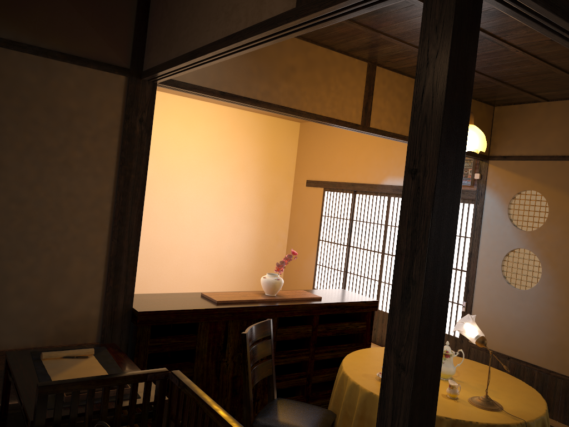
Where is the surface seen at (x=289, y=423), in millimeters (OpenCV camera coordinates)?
(28, 1323, 2908)

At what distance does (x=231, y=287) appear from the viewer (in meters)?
7.74

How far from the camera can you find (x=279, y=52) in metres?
3.74

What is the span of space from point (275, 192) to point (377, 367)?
4909 mm

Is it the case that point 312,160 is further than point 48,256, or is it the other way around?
point 312,160

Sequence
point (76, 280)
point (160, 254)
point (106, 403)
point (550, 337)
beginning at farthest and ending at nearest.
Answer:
point (160, 254) > point (550, 337) > point (76, 280) > point (106, 403)

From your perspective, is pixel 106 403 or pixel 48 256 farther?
pixel 48 256

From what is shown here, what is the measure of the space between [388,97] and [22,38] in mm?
2935

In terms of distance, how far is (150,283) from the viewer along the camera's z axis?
6.97 metres

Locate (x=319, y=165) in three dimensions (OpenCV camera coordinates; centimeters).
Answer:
(56, -52, 776)

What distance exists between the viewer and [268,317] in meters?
3.71

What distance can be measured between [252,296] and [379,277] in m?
3.12

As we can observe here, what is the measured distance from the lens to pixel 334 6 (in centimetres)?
162

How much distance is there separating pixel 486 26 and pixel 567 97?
2056mm

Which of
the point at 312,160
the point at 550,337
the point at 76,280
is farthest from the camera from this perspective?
the point at 312,160

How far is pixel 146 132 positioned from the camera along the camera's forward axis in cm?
319

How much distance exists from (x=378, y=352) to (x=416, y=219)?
278cm

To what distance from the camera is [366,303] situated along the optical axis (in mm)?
4308

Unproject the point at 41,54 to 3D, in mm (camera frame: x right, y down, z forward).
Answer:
(-1381, -825, 2805)

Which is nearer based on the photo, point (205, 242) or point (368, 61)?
point (368, 61)

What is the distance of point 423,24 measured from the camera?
51.2 inches

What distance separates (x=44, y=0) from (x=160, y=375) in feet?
7.12

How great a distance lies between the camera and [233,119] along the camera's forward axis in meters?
7.55
